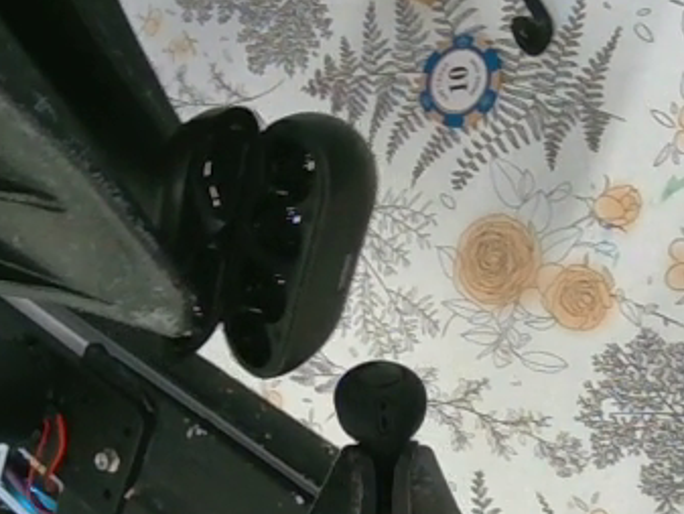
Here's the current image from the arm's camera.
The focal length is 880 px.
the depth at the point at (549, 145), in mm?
370 millimeters
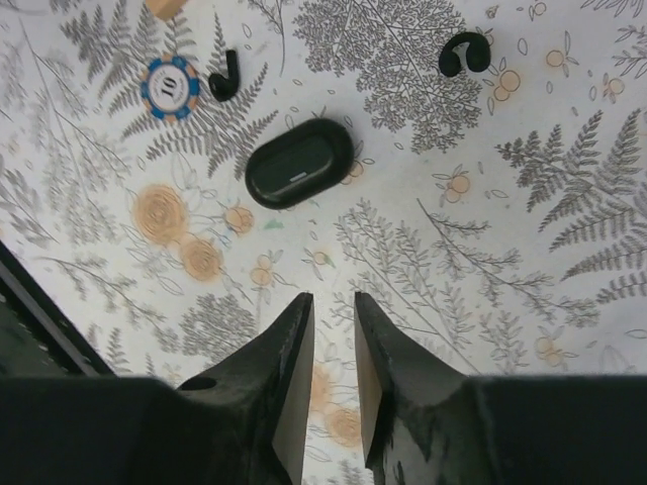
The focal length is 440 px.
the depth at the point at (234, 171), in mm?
277 millimeters
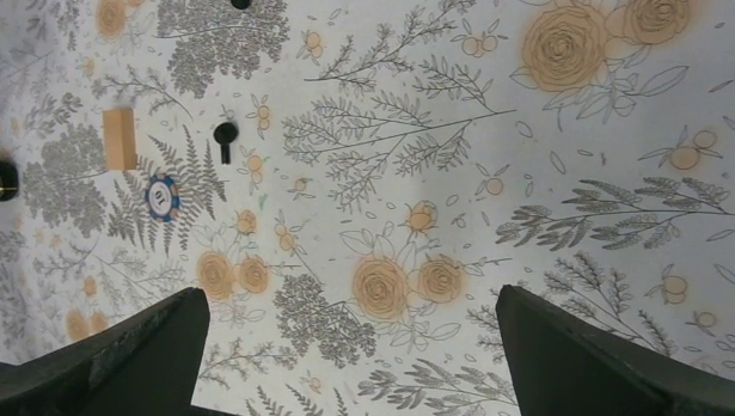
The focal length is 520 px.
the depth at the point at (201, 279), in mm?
410 millimeters
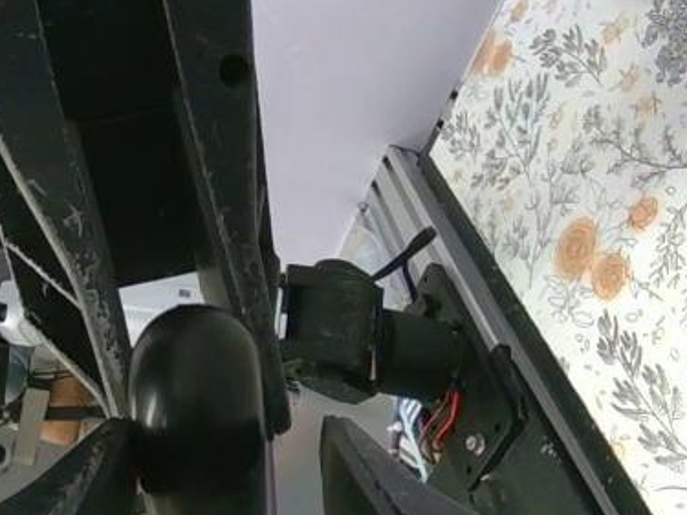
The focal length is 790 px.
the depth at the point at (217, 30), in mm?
183 millimeters
